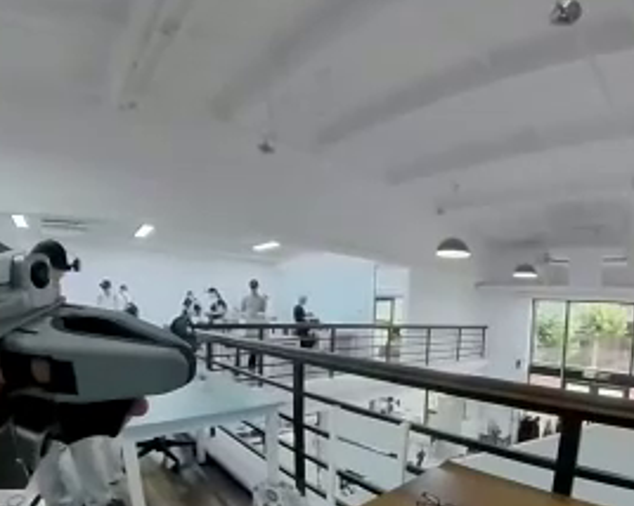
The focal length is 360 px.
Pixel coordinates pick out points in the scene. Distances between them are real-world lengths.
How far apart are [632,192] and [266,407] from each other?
19.709 feet

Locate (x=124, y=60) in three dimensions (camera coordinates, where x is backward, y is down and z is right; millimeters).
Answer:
(-3380, -1920, -1903)

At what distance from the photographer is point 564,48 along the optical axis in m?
2.80

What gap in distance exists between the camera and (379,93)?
421.8 centimetres

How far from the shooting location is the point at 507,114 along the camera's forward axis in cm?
402.0

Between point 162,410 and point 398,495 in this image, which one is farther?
point 162,410

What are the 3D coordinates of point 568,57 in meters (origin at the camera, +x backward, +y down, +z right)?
(-2.836, -2.033, 2.247)

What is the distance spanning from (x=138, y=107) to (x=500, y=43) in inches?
158.64

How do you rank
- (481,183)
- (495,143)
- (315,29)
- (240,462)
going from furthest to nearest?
(481,183) → (495,143) → (315,29) → (240,462)

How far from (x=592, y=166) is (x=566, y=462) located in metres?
5.18

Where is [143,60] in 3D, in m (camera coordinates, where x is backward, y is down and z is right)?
(-3.387, -1.894, -1.705)

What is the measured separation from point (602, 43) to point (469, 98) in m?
1.59

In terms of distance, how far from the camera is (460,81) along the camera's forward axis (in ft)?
11.96

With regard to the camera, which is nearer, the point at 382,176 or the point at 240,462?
the point at 240,462

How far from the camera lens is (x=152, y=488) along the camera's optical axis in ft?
7.10

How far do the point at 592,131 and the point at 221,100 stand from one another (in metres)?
4.54

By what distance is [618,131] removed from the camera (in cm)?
343.3

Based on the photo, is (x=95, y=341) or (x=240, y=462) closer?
(x=95, y=341)

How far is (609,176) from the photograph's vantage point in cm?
435.1

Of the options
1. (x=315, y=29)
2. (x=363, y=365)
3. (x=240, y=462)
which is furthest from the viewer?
(x=315, y=29)

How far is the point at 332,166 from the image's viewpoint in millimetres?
6132

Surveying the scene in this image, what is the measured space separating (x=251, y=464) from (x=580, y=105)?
490.2 centimetres

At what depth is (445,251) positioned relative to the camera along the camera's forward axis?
520.4 centimetres
